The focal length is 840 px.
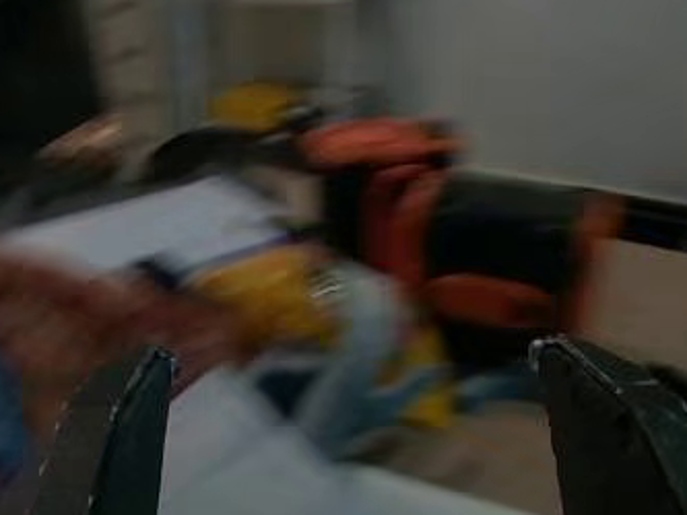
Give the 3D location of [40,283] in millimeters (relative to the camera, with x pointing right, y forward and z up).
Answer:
(-109, 291, -9)

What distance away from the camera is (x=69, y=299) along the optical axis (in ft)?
0.966

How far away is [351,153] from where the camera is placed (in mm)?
442

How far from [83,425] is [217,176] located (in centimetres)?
43.7

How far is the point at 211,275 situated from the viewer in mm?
379

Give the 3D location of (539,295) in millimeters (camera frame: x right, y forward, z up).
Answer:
(85, 363, -16)

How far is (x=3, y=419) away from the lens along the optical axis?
0.253 meters

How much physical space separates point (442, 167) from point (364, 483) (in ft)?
0.690

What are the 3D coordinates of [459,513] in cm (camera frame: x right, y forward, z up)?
(3.8, 27.2, -8.4)

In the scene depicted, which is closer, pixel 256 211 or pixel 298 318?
pixel 298 318

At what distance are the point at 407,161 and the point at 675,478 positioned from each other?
0.376 meters

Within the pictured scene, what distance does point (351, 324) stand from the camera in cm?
34.2

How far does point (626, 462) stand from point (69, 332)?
235 mm

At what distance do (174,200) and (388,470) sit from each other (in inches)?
8.52

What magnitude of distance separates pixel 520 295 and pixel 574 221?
1.54 inches

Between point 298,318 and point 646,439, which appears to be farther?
point 298,318

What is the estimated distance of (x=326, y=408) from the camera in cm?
29.9

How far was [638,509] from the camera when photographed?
0.268ft

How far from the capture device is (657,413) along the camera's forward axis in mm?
85

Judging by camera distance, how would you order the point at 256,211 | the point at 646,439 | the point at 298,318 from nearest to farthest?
the point at 646,439 < the point at 298,318 < the point at 256,211

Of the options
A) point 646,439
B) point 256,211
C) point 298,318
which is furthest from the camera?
point 256,211

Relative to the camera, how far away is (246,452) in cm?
23.7
